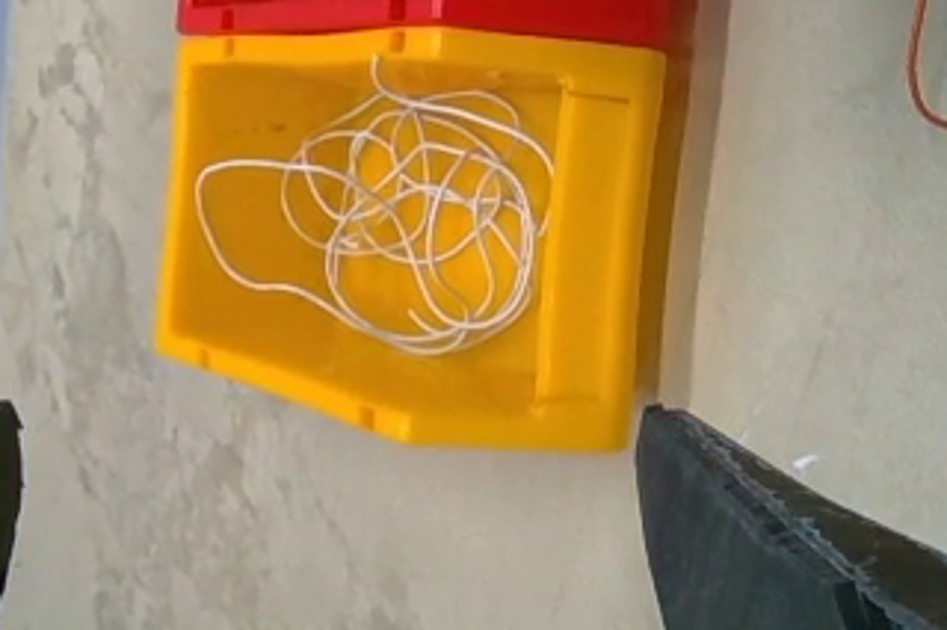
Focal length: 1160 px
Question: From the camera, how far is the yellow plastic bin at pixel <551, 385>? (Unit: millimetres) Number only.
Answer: 339

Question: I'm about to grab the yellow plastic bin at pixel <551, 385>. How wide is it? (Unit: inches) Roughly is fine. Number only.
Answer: 5

